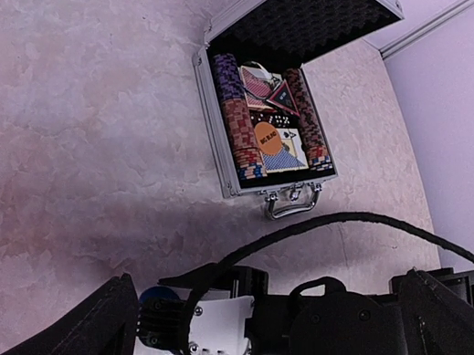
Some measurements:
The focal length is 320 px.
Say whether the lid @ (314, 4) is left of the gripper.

No.

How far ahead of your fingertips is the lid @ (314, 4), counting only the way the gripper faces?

Around 0.328 meters.

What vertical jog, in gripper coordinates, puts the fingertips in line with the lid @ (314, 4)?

Up: 0.071 meters.

